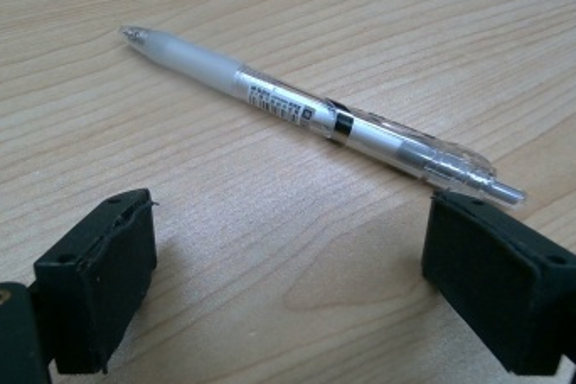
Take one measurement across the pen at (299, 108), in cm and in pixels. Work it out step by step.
True span ≈ 14.5 cm
Edges: (129, 43), (524, 195)
Span in pixels = √((524 - 129)² + (195 - 43)²) = 423 px
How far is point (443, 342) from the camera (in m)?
0.096
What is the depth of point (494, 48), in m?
0.148
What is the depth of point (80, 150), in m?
0.124
